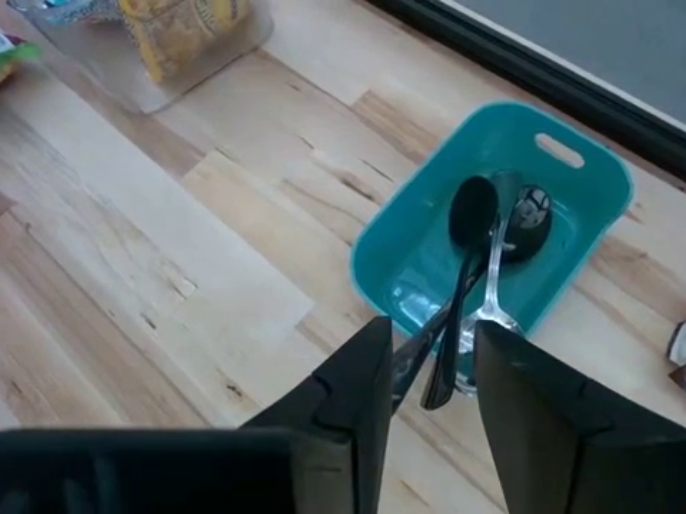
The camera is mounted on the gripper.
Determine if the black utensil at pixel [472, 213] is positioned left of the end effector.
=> no
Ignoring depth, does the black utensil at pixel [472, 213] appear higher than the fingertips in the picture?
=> yes
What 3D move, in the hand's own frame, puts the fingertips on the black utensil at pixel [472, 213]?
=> 40 mm right, then 21 mm down, then 192 mm forward
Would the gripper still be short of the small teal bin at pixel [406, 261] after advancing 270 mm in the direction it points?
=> no
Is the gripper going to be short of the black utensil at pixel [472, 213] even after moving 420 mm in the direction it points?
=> no
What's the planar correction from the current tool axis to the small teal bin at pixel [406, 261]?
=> 2 mm left, then 51 mm down
